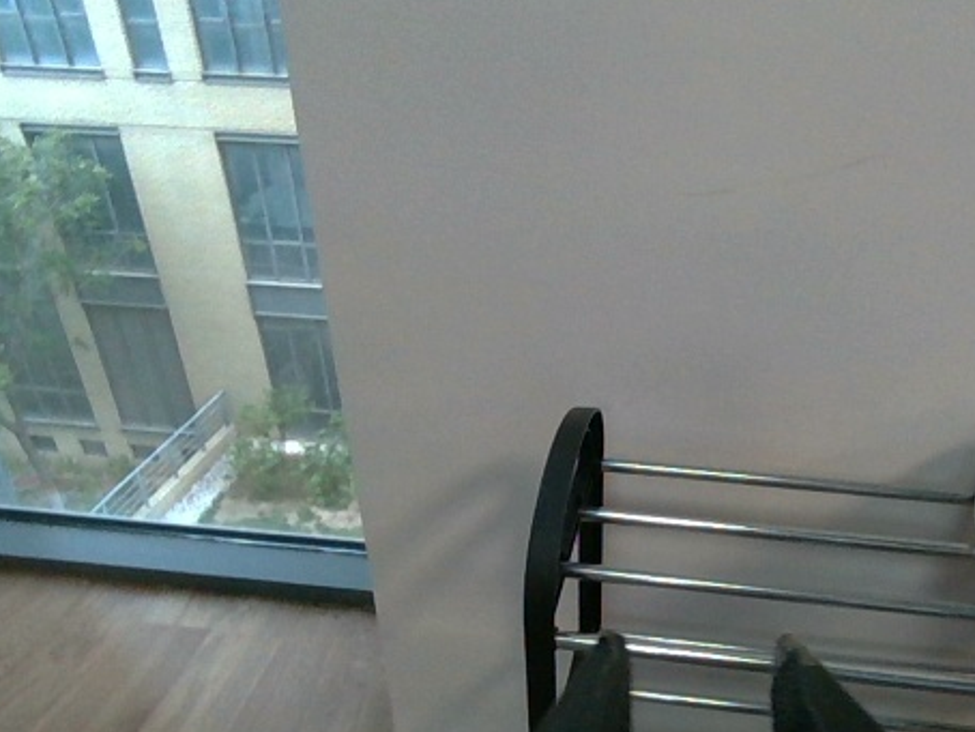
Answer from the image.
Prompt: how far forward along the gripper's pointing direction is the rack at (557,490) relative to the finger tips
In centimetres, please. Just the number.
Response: 31.3

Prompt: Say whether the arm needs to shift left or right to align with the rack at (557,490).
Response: left

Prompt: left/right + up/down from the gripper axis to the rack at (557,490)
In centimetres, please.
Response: 3.9 to the left; 16.5 down

